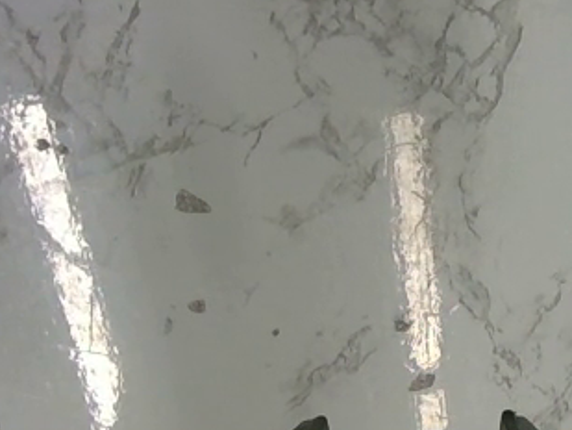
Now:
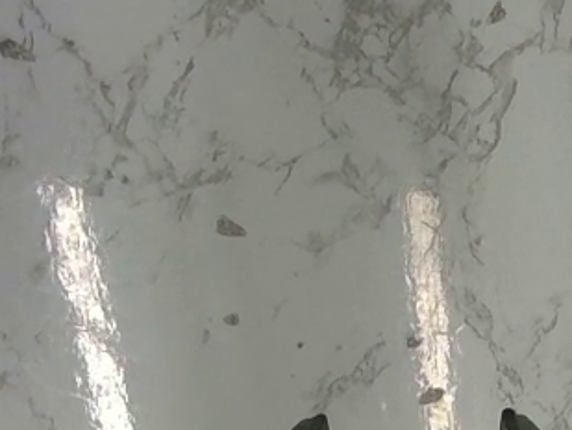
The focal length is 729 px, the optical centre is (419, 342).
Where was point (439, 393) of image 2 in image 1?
[430, 379]
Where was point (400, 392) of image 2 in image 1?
[388, 379]
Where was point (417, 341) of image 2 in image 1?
[406, 324]
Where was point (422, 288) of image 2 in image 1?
[413, 265]
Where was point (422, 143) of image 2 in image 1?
[413, 101]
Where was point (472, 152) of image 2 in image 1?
[471, 111]
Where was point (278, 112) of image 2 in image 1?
[244, 66]
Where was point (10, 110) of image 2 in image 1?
out of view
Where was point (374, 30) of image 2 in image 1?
out of view
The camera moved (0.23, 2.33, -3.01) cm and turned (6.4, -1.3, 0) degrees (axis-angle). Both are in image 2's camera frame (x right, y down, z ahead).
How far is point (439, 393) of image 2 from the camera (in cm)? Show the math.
Same point in image 1: (430, 379)
Lens distortion: small
Corrected for the turn = (430, 379) rotated by (-6.4, 1.3, 0) degrees = (447, 462)
Disparity in y = 462 - 393 = 69 px
Pixels from centre = 462 - 342 = 120 px
Depth = (focal length * move down - pixels from centre * move ahead) / disparity = (729 * 2.33 - 120 * (-3.01)) / 69 = (1698.57 - (-361.2)) / 69 = 2059.77 / 69 = 29.9 cm
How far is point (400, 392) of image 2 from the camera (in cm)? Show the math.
Same point in image 1: (388, 379)
Lens distortion: small
Corrected for the turn = (388, 379) rotated by (-6.4, 1.3, 0) degrees = (404, 461)
Disparity in y = 461 - 392 = 69 px
Pixels from centre = 461 - 342 = 119 px
Depth = (focal length * move down - pixels from centre * move ahead) / disparity = (729 * 2.33 - 119 * (-3.01)) / 69 = (1698.57 - (-358.19)) / 69 = 2056.76 / 69 = 29.8 cm
